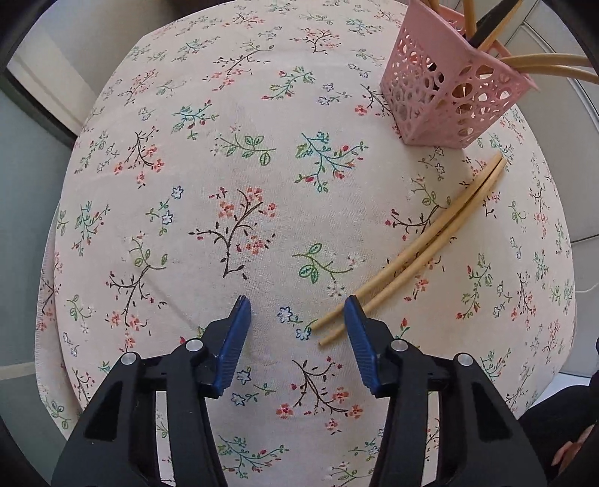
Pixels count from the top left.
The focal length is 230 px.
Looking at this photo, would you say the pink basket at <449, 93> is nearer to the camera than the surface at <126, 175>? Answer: Yep.
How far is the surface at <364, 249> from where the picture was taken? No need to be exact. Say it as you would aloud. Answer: Five inches.
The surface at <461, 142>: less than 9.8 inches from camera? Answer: Yep.
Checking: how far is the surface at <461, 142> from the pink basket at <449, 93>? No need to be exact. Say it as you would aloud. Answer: Three inches.
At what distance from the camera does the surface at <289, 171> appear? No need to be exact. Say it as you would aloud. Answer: Six inches.
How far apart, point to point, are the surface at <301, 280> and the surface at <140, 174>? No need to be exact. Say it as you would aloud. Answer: Six inches.
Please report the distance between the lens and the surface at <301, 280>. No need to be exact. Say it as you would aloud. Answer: Five inches.
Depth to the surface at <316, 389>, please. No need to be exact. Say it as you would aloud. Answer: Five inches.
